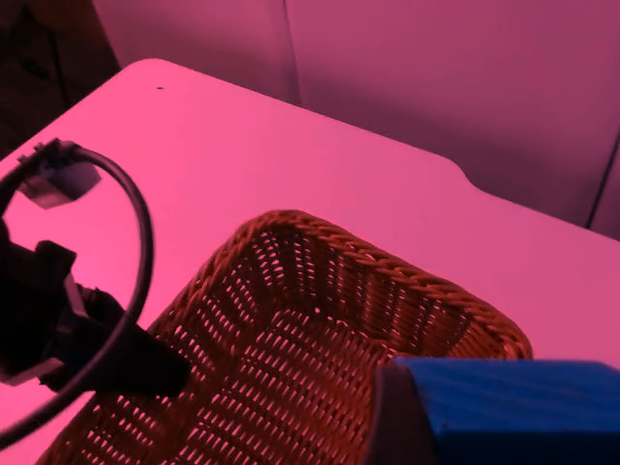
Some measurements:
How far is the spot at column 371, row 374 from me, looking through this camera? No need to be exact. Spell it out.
four hundred eighty-three millimetres
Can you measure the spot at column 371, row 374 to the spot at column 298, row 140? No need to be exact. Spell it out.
three hundred four millimetres
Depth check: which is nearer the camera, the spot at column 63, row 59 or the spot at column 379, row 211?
the spot at column 379, row 211
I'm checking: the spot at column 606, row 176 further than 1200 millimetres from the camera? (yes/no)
no
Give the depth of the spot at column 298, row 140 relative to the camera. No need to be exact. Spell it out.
six hundred seventy-six millimetres
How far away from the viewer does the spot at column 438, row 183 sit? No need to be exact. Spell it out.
six hundred seventeen millimetres
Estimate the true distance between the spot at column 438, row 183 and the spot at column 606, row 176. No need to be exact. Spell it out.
one hundred ninety-seven millimetres
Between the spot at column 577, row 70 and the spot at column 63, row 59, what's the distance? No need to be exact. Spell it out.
one thousand nine hundred forty-three millimetres
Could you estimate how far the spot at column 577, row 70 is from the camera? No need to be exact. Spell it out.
five hundred ninety millimetres
